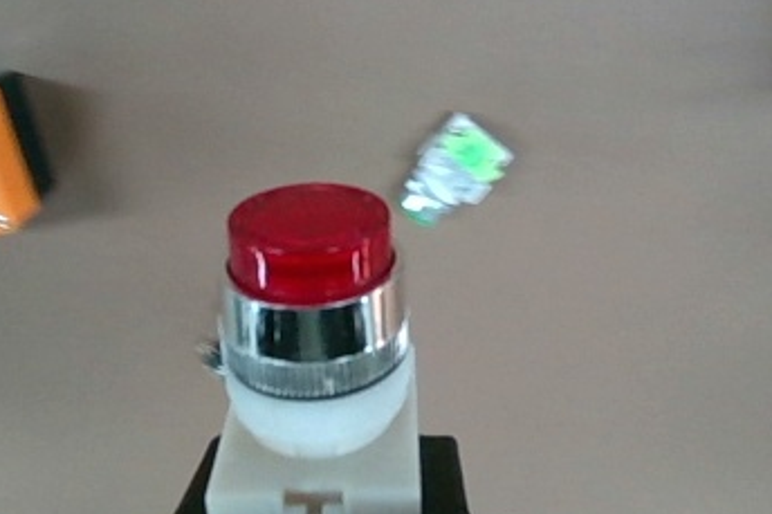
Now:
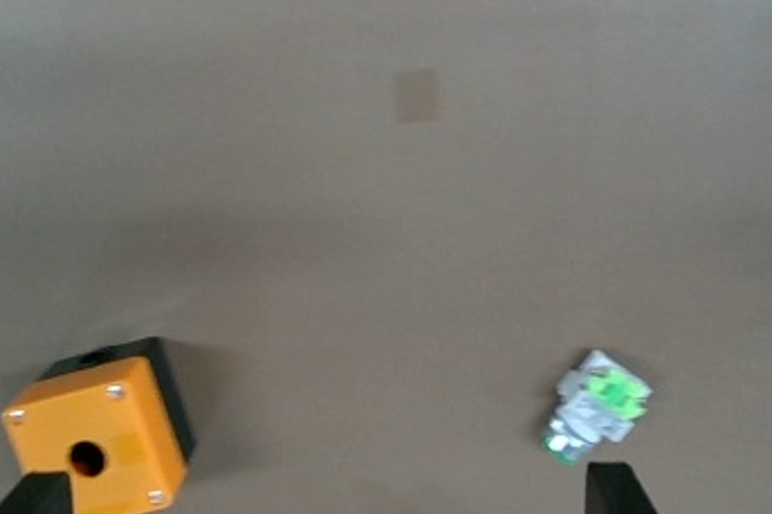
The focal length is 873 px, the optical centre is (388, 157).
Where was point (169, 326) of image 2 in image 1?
[29, 61]
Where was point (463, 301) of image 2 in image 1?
[328, 54]
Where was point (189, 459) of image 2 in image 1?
[45, 195]
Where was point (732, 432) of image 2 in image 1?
[593, 208]
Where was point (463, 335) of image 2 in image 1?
[327, 89]
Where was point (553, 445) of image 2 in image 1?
[407, 205]
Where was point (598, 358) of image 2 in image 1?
[458, 119]
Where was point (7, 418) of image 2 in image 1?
out of view
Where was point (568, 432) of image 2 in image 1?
[426, 193]
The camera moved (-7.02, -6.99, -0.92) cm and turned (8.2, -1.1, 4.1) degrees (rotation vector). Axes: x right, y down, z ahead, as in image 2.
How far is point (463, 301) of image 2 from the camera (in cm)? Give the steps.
Same point in image 1: (328, 54)
Lens distortion: small
With the camera's turn undone = (328, 54) rotated by (-8.2, 1.1, -4.1) degrees = (342, 183)
Parallax in x = 342 - 463 = -121 px
Pixels from centre = 342 - 388 = -46 px
Depth = (focal length * move right - pixels from centre * move ahead) / parallax = (873 * (-7.02) - (-46) * (-0.92)) / (-121) = (-6128.46 - 42.32) / (-121) = -6170.78 / (-121) = 51.0 cm
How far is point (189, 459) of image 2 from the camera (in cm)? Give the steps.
Same point in image 1: (45, 195)
Lens distortion: small
With the camera's turn undone = (45, 195) rotated by (-8.2, 1.1, -4.1) degrees = (66, 345)
Parallax in x = 66 - 189 = -123 px
Pixels from centre = 66 - 388 = -322 px
Depth = (focal length * move right - pixels from centre * move ahead) / parallax = (873 * (-7.02) - (-322) * (-0.92)) / (-123) = (-6128.46 - 296.24) / (-123) = -6424.7 / (-123) = 52.2 cm
